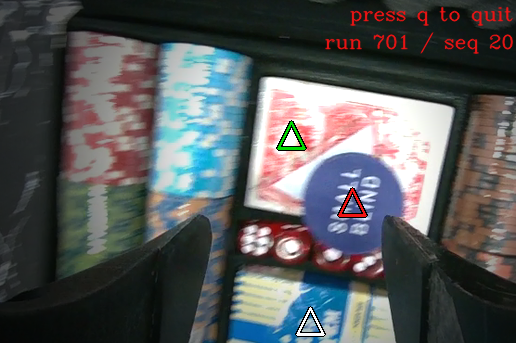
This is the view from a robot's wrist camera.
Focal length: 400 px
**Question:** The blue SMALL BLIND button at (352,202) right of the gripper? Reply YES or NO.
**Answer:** YES

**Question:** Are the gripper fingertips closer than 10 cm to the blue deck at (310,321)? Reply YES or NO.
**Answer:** YES

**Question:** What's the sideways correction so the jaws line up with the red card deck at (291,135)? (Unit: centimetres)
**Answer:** 0.2 cm left

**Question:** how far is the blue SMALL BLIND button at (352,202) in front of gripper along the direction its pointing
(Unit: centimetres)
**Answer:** 2.7 cm

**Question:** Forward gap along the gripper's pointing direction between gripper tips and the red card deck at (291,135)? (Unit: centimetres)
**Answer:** 5.8 cm

